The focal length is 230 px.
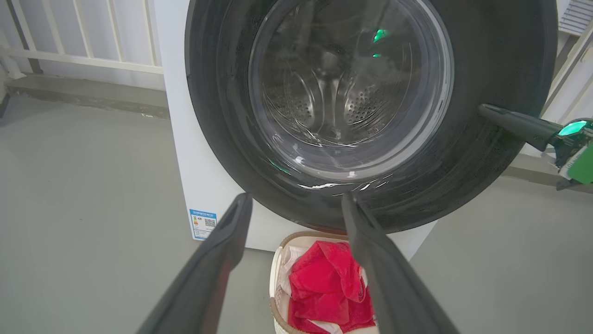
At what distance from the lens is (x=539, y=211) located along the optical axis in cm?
97.4

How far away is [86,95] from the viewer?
1120 millimetres

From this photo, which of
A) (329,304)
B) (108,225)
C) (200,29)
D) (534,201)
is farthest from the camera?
(534,201)

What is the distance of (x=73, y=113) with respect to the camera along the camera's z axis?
3.696ft

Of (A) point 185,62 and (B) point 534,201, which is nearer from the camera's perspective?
(A) point 185,62

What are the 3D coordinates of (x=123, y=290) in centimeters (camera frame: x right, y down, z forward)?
(-40.0, 29.3, 49.9)

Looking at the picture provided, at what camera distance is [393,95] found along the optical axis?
39.9 cm

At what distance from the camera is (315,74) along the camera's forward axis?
40.6 centimetres

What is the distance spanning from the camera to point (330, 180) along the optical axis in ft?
1.45

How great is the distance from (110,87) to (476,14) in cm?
158.8

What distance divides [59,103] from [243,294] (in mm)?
1511

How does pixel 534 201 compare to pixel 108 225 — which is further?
pixel 534 201

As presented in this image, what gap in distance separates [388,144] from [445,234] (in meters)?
0.56

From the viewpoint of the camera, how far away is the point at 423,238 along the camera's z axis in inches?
20.77

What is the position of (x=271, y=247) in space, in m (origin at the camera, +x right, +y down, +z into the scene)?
(-0.068, 0.224, 0.595)

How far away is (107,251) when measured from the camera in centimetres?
57.6

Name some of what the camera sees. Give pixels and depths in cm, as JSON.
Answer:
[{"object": "white railing", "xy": [84, 55], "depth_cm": 112.0}, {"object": "door", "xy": [222, 116], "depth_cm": 38.9}]

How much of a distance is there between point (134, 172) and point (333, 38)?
0.87 metres
